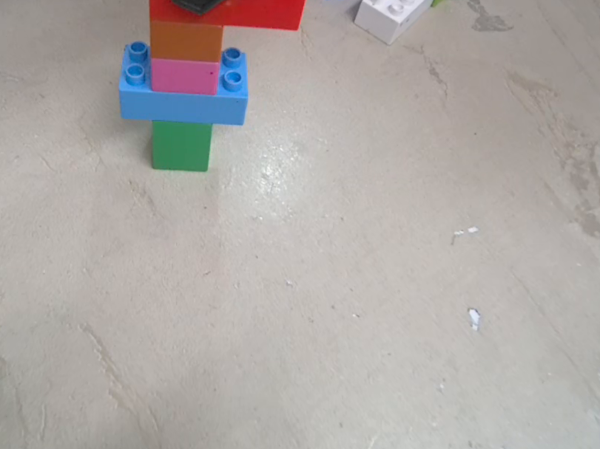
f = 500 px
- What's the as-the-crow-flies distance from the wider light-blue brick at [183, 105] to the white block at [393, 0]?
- About 20.1 centimeters.
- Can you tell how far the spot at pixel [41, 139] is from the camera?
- About 26.4 centimeters.
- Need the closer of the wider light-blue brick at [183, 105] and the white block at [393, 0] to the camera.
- The wider light-blue brick.
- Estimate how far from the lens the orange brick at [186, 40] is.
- About 21.0 centimeters.
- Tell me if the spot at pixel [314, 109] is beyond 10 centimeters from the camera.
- Yep.
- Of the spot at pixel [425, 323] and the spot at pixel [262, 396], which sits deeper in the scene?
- The spot at pixel [425, 323].
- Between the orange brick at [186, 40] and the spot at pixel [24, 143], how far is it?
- About 12.2 centimeters.
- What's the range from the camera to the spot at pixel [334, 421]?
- About 22.9 centimeters.
